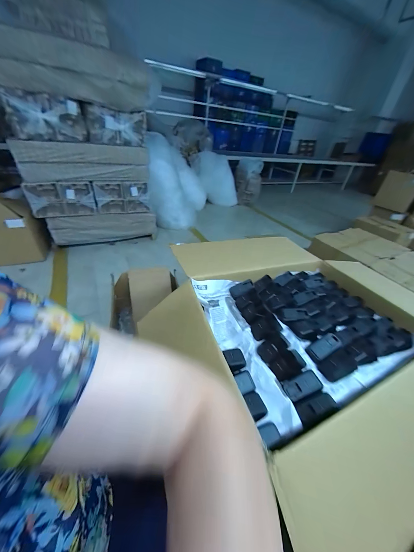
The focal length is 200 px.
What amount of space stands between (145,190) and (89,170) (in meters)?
0.453

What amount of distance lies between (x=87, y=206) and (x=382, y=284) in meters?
2.015

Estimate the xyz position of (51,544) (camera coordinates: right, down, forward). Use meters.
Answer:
(-0.122, 0.210, 0.159)

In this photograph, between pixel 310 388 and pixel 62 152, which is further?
pixel 62 152

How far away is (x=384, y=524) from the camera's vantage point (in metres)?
0.272

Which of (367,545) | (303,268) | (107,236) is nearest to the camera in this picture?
(367,545)

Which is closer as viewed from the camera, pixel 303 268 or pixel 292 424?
pixel 292 424

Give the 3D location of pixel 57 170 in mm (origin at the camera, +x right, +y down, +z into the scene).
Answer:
(-1123, -795, 1520)

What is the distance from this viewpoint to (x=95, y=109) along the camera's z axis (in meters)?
1.396

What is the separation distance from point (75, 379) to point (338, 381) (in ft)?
1.495

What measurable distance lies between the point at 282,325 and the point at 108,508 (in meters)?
0.433

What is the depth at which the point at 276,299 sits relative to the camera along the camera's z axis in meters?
0.539

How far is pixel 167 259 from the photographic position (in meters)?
2.153

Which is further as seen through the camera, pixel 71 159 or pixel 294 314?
pixel 71 159

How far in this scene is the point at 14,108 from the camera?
1241 mm

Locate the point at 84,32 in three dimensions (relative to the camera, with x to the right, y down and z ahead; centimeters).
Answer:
(-75.3, -149.4, 124.5)

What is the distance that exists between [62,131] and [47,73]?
0.293 m

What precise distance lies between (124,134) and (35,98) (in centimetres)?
52.8

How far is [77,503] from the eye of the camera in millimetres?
190

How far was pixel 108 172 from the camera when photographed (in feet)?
5.556

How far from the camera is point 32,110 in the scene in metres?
1.265

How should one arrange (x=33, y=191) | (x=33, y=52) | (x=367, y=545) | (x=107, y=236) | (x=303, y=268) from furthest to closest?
(x=107, y=236), (x=33, y=191), (x=33, y=52), (x=303, y=268), (x=367, y=545)

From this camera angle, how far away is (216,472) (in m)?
0.135
